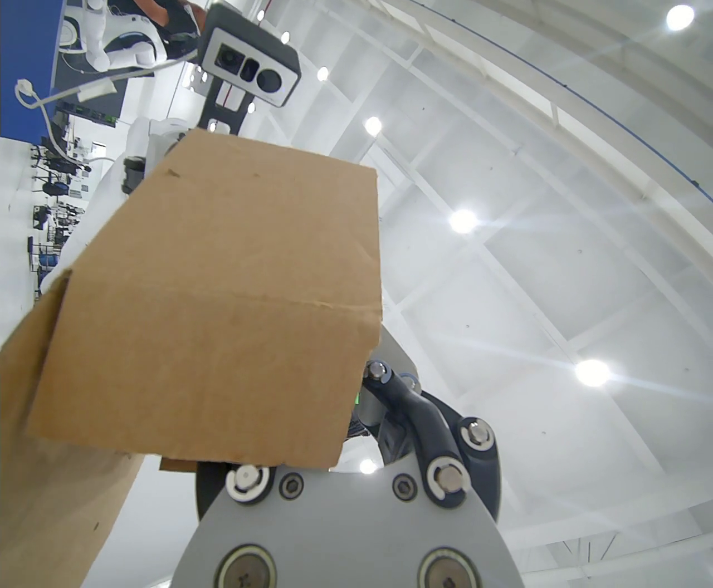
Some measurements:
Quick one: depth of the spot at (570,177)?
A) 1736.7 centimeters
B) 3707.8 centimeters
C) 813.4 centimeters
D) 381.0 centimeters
D)
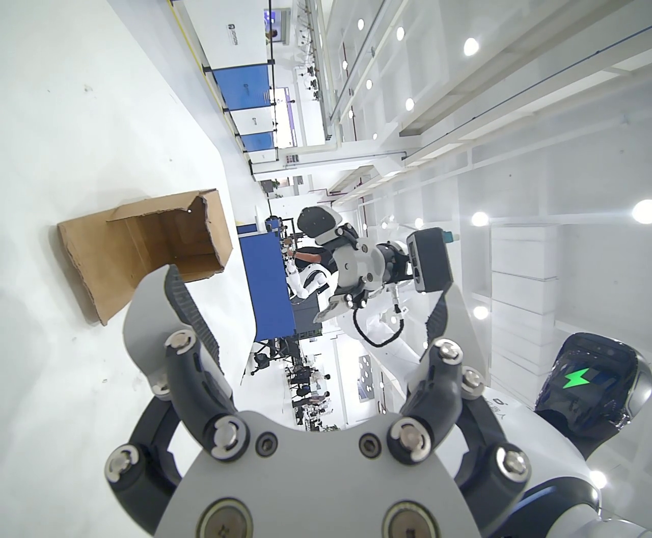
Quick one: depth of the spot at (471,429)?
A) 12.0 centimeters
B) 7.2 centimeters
B)
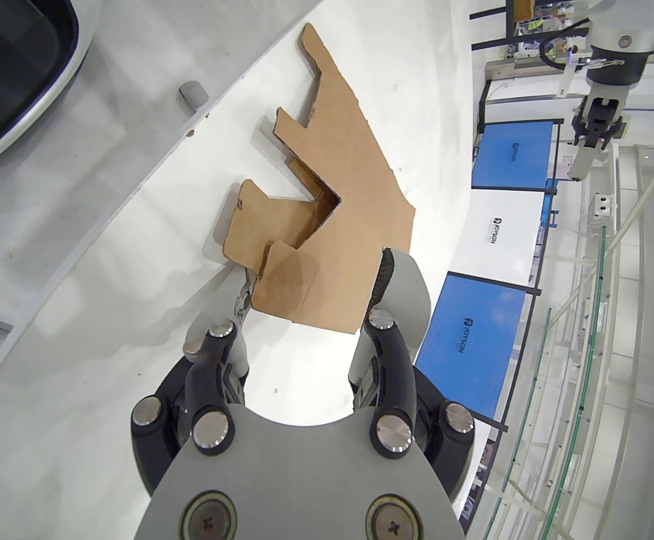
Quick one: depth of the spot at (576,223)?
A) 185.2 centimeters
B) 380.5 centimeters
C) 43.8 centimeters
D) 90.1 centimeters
B)
